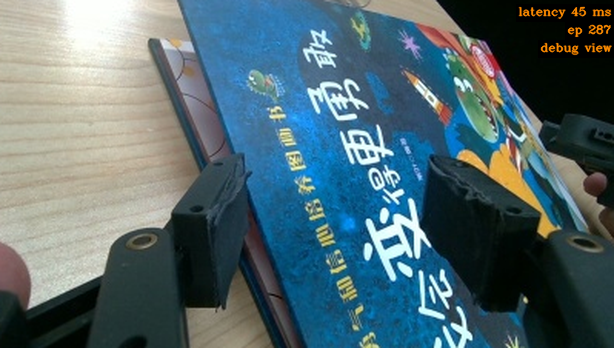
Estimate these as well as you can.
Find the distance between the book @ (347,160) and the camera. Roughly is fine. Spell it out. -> Fourteen centimetres.
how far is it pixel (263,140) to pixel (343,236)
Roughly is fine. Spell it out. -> Four centimetres.
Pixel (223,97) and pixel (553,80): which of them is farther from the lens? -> Pixel (553,80).
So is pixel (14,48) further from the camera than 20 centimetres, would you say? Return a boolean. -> False
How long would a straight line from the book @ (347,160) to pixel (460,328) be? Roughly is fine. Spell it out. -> Eight centimetres.
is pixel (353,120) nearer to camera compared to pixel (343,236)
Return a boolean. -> False
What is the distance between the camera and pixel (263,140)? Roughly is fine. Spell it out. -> Eleven centimetres.
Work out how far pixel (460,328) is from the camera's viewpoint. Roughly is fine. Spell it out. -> Thirteen centimetres.
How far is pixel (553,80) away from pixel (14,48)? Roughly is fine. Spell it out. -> One hundred twenty-nine centimetres.
